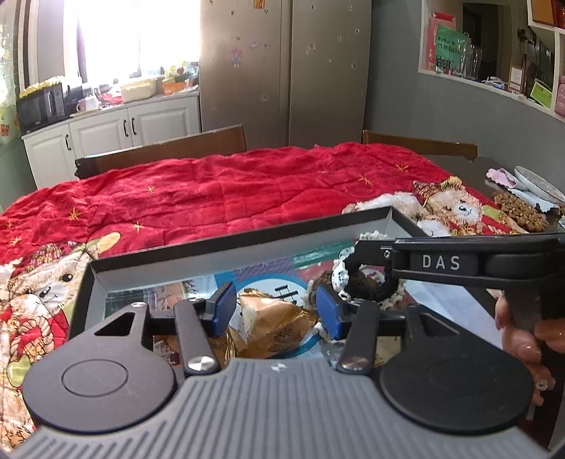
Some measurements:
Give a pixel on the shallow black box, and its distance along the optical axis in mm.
(212, 254), 228 mm
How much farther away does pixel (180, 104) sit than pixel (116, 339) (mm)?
About 1352 mm further away.
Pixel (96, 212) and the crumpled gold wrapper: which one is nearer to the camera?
Should be the crumpled gold wrapper.
